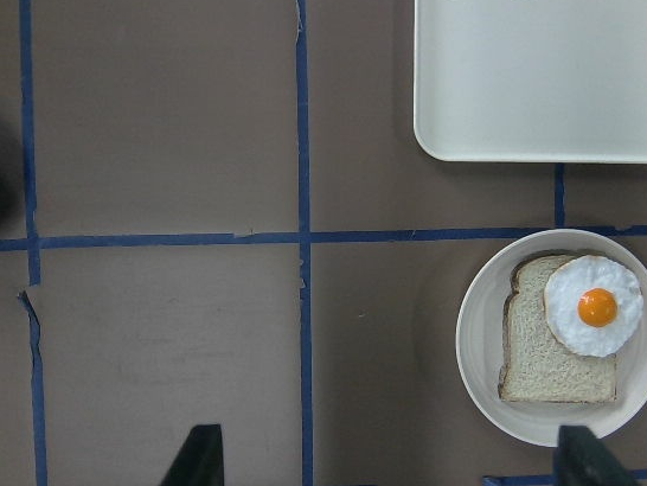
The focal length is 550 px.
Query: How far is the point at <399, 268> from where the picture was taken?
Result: 0.510 m.
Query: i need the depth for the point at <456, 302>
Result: 0.513 m.
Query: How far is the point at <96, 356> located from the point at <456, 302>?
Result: 0.333 m.
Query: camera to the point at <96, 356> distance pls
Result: 0.503 m.
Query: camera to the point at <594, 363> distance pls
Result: 0.499 m.
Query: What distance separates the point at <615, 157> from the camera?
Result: 0.509 m.
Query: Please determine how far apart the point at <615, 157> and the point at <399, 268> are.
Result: 0.230 m.
